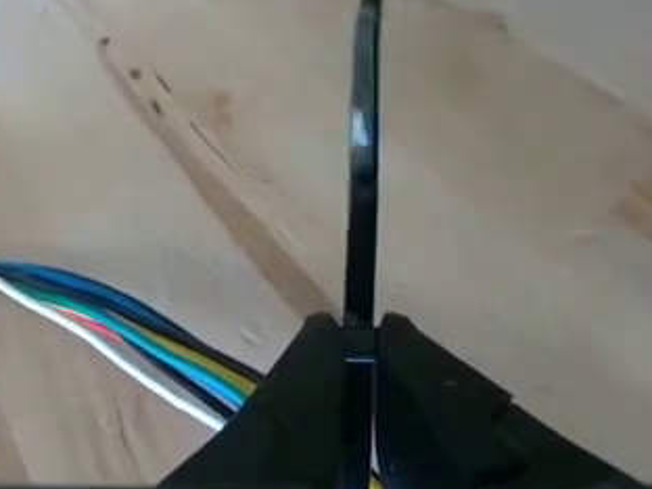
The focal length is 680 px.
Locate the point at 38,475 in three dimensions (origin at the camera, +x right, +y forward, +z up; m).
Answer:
(-0.073, 0.170, -0.059)

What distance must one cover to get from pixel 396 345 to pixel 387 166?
0.102m

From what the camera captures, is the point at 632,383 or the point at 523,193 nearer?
the point at 632,383

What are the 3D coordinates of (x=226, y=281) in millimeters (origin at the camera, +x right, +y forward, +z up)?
(-27, 183, -10)

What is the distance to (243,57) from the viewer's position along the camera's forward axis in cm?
22.3

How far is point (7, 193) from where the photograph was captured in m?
0.223

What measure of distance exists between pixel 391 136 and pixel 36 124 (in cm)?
13.1

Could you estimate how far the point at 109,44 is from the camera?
24.7 cm

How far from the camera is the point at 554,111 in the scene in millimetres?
180

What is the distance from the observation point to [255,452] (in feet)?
0.205

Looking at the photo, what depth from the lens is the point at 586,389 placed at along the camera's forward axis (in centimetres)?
14.5

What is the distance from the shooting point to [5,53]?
0.263 meters

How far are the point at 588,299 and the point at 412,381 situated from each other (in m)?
0.088

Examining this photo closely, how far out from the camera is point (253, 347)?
17.1 cm

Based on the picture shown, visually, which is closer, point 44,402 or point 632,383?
point 632,383

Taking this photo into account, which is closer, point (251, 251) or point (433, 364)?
point (433, 364)

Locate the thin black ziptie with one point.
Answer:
(358, 138)

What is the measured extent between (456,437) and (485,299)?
9.8 cm
